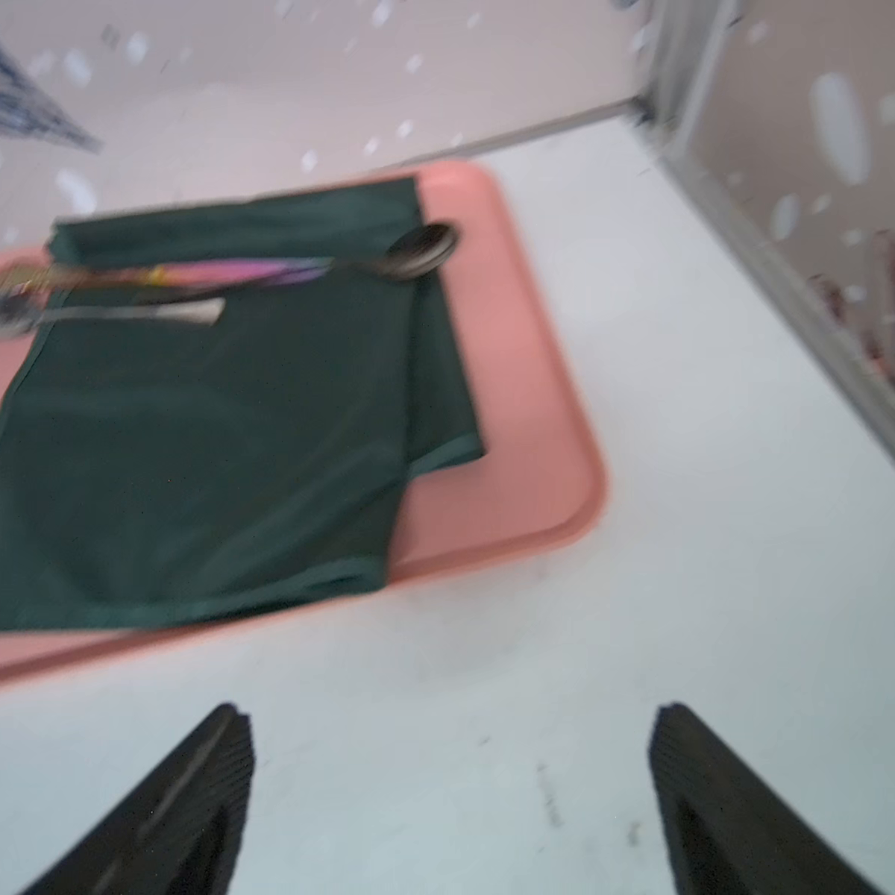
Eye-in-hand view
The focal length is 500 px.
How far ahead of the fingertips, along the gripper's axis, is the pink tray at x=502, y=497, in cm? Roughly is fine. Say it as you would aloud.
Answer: fifteen centimetres
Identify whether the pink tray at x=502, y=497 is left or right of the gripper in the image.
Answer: right
